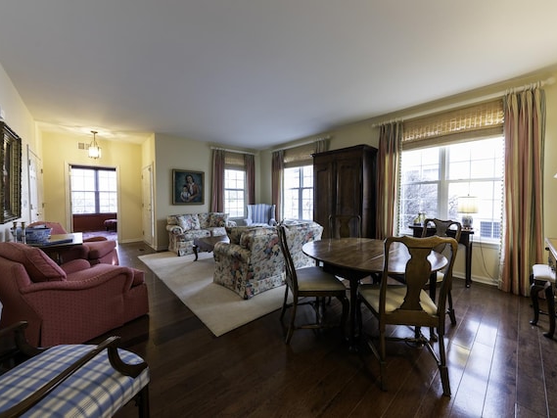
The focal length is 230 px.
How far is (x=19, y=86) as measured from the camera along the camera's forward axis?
9.90ft

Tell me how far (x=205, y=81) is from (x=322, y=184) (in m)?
2.71

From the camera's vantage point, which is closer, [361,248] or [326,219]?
[361,248]

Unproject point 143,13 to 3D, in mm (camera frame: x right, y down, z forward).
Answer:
(-1064, -1541, 1832)

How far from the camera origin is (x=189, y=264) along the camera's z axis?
13.6 feet

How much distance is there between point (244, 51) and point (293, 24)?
0.58 metres

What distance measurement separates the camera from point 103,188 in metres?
8.35

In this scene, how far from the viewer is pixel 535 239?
9.26 feet

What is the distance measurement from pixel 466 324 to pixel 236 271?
2447 mm

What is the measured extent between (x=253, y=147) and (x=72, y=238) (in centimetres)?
467

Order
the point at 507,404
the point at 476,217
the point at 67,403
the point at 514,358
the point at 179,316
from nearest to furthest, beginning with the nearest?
the point at 67,403 < the point at 507,404 < the point at 514,358 < the point at 179,316 < the point at 476,217

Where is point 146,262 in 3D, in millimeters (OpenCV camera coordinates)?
(-2440, 991, 4298)

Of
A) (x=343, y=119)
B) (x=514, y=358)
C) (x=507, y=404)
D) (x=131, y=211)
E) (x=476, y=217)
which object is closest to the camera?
(x=507, y=404)

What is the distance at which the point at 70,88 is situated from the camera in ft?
10.1

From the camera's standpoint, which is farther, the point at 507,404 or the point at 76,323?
the point at 76,323

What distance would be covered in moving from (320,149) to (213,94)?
2.62m

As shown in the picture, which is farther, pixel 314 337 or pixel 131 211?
pixel 131 211

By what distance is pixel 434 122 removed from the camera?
3.56 m

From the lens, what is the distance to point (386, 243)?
142cm

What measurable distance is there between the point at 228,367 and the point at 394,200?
3476 millimetres

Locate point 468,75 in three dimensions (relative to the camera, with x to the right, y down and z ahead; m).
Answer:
(2.25, -1.58, 2.78)

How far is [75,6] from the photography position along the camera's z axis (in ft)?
5.77

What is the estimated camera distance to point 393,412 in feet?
4.40
